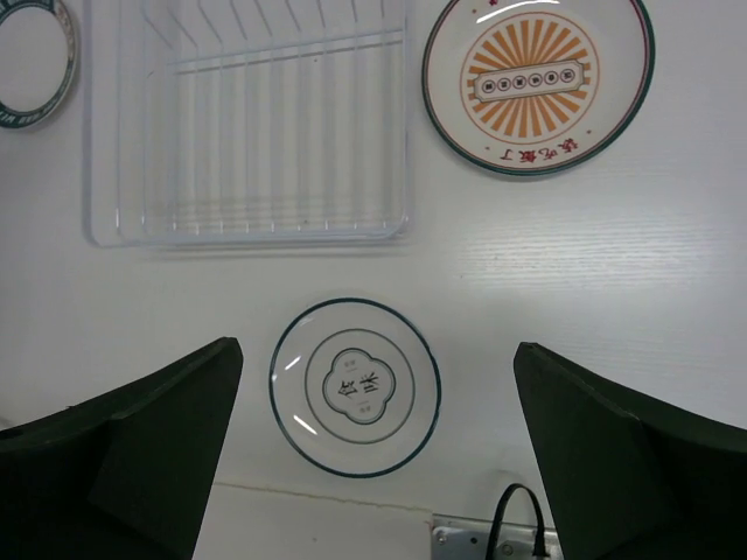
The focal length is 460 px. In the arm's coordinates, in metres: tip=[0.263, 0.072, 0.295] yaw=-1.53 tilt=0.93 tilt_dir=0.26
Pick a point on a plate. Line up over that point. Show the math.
Plate: at (354, 372)
Spot straight below the gripper: (465, 321)
Error right in the image ≈ -0.114 m
Error up in the image ≈ -0.054 m
Image right, in the arm's axes = (cos(yaw), sin(yaw)) = (cos(-1.53), sin(-1.53)) = (0.041, -0.999)
Image up, in the arm's axes = (-sin(yaw), cos(yaw)) = (0.999, 0.041)
Move = error right × image right + error up × image up = -0.114 × (0.041, -0.999) + (-0.054) × (0.999, 0.041) = (-0.059, 0.112) m
New position = tip + move = (0.263, 0.072) + (-0.059, 0.112) = (0.204, 0.184) m
Distance to move = √((-0.059)² + 0.112²) = 0.127 m
Lined up to begin with (within 0.02 m)? 0.127 ≥ 0.02, so no
